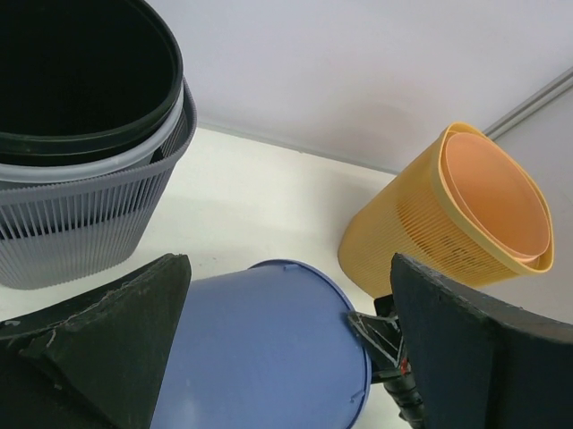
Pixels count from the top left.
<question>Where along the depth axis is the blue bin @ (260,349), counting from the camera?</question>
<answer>It's about 31.8 centimetres away.</answer>
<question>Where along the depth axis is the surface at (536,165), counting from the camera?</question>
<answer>It's about 78.0 centimetres away.</answer>
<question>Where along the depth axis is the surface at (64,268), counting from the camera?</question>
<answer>It's about 43.5 centimetres away.</answer>
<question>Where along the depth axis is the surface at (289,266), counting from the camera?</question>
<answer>It's about 43.1 centimetres away.</answer>
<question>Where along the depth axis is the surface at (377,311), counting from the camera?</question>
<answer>It's about 52.7 centimetres away.</answer>
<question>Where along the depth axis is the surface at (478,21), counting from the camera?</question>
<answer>It's about 61.2 centimetres away.</answer>
